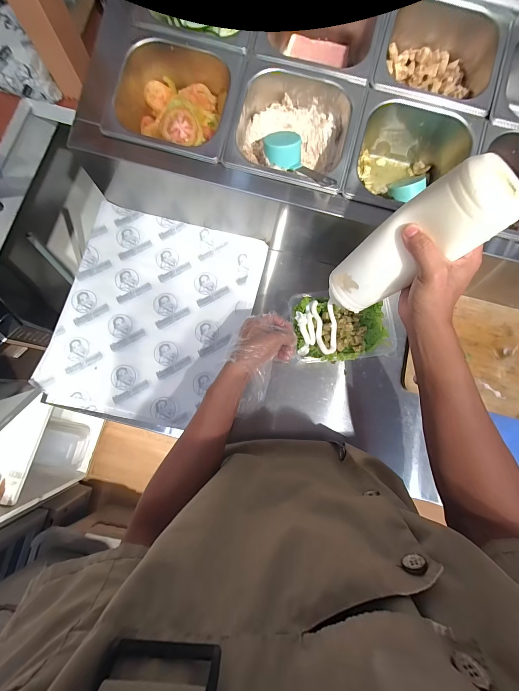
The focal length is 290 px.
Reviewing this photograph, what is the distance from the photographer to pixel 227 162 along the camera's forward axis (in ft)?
1.337

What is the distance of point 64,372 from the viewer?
0.483 meters

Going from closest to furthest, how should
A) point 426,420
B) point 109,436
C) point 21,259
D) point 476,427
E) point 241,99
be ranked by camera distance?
1. point 476,427
2. point 426,420
3. point 241,99
4. point 21,259
5. point 109,436

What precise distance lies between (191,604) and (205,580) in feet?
0.054

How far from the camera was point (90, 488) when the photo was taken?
118.7 centimetres

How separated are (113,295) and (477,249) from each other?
1.749 ft

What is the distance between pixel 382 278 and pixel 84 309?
0.488 m

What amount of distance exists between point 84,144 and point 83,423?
3.467 ft

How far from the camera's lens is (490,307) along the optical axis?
540mm

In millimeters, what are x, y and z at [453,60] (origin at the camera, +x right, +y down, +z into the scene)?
(318, -468, 468)

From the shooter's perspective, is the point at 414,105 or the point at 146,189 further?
the point at 146,189

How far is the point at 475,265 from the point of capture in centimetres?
30.9

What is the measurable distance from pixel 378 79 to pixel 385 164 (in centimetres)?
12.4

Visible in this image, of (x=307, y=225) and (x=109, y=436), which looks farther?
(x=109, y=436)

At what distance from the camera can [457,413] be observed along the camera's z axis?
31.9cm

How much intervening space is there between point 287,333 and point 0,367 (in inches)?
25.39

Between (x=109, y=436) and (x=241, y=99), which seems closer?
(x=241, y=99)

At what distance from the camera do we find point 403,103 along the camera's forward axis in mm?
406

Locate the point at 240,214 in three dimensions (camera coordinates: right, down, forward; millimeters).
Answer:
(-35, -248, 541)

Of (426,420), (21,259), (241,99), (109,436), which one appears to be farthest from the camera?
(109,436)

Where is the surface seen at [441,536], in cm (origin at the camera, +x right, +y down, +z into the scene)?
(15.0, 15.8, 23.6)

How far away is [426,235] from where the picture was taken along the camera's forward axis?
0.296 meters

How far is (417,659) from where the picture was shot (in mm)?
146
